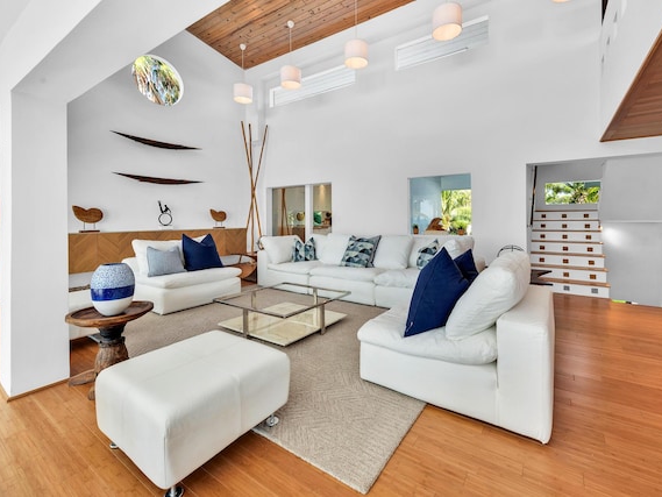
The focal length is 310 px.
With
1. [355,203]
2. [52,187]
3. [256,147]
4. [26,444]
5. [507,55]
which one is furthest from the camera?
[256,147]

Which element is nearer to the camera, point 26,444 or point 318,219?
point 26,444

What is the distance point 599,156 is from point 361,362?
399 cm

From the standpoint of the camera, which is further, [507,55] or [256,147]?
[256,147]

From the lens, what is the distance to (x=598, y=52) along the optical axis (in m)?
3.62

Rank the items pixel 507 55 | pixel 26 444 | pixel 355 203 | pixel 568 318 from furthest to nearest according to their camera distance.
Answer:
pixel 355 203
pixel 507 55
pixel 568 318
pixel 26 444

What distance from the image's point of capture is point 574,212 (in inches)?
216

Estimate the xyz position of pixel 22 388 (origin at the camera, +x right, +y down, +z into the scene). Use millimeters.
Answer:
(-1996, 906, 2078)

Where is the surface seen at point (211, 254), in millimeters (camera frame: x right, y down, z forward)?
(-1651, 81, 4334)

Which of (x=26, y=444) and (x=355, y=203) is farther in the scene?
(x=355, y=203)

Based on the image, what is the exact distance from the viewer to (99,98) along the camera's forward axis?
4746mm

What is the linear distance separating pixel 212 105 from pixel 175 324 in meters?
4.79

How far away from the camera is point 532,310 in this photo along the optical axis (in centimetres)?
164

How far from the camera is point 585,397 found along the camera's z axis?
1882 millimetres

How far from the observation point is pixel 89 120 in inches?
183

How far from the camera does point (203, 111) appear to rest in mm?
6160

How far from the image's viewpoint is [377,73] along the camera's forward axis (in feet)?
17.3

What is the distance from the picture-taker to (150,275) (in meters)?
3.78

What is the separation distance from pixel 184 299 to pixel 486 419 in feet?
11.2

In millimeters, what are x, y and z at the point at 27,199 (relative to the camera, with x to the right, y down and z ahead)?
(-1970, -317, 2081)

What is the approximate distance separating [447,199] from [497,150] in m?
1.05

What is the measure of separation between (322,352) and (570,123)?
4144 millimetres

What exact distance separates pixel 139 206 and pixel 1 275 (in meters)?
3.35
